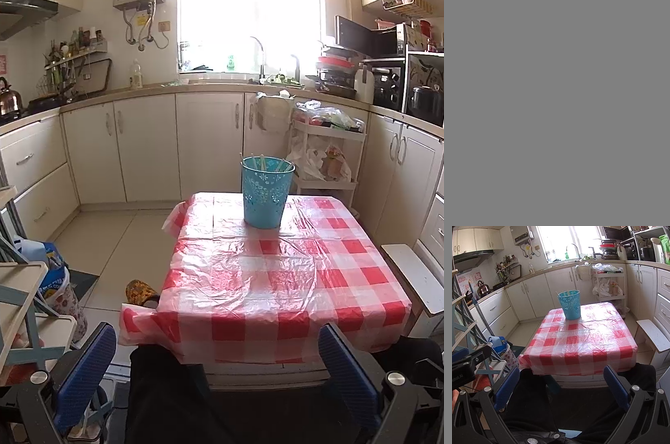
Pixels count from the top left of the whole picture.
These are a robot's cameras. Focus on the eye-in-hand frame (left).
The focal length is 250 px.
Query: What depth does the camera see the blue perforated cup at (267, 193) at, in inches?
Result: Around 22.4 inches.
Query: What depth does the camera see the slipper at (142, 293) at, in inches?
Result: Around 37.0 inches.
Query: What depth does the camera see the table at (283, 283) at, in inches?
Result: Around 18.6 inches.
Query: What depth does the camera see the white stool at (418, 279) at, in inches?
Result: Around 27.4 inches.
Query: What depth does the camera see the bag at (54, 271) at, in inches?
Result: Around 25.7 inches.
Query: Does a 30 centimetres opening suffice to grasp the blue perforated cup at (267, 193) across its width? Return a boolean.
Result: True
